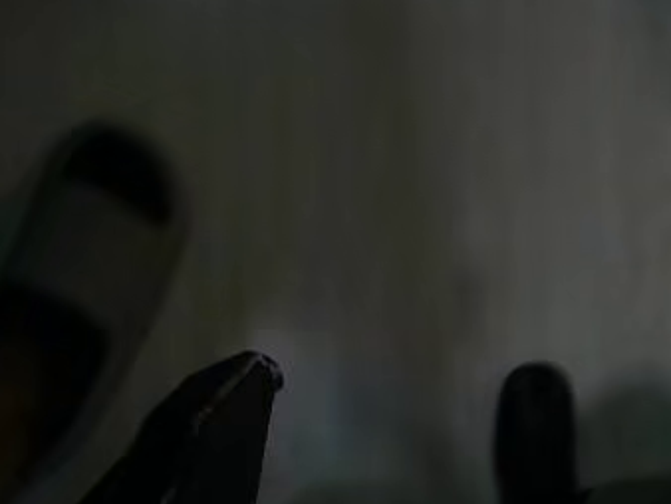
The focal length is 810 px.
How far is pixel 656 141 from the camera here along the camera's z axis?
2.279 ft

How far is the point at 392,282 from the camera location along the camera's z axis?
0.669m

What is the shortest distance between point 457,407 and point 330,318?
0.426 ft

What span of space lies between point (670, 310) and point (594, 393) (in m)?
0.103

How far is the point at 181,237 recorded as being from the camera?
25.82 inches

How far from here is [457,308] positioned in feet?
2.206

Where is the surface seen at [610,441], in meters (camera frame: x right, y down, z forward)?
(0.239, 0.166, 0.675)

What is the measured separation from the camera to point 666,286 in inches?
27.09

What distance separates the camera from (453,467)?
2.176ft

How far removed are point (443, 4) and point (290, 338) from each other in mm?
306

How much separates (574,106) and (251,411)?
642 millimetres

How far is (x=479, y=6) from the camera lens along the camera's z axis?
2.258ft

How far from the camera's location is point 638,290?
0.686m

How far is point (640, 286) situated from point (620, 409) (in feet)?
0.362

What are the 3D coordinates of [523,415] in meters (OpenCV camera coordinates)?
(0.154, 0.135, 0.648)

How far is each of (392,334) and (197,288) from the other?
6.22 inches

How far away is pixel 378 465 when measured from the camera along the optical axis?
659 millimetres

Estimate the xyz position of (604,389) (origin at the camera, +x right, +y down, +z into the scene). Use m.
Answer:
(0.234, 0.120, 0.678)
